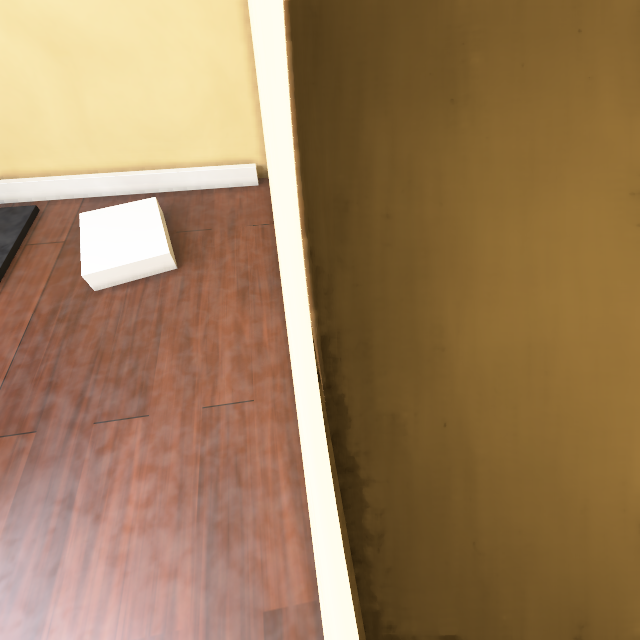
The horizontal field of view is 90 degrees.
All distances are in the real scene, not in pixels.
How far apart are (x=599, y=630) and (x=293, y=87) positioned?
35.57 inches

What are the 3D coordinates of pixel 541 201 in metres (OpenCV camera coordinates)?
(0.068, -0.036, 0.097)

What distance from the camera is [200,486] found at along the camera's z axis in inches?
29.92

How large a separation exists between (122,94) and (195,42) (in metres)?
0.335

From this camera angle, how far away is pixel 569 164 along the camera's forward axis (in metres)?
0.086

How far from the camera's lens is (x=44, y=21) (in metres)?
0.985

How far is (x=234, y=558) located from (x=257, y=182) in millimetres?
1393

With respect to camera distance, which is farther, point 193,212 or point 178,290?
point 193,212

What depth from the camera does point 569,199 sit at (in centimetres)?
8.8

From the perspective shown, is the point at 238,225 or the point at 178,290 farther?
the point at 238,225

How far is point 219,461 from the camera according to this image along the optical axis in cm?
79.3

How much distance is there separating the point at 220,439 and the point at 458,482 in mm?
766

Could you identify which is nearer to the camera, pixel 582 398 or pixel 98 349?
pixel 582 398

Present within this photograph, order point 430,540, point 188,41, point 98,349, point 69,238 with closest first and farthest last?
point 430,540, point 98,349, point 188,41, point 69,238

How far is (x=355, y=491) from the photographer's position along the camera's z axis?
526 millimetres

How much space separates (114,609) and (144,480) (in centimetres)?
23.2

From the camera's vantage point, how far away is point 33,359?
942 mm

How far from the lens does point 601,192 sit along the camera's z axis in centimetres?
7.9

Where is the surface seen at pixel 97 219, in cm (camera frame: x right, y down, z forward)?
(-83.7, -37.8, 119.0)

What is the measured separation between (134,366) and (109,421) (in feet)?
0.533

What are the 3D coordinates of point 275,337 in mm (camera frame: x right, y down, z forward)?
(-141, 56, 1004)

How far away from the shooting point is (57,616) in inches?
24.59

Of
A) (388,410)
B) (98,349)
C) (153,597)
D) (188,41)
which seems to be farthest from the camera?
(188,41)
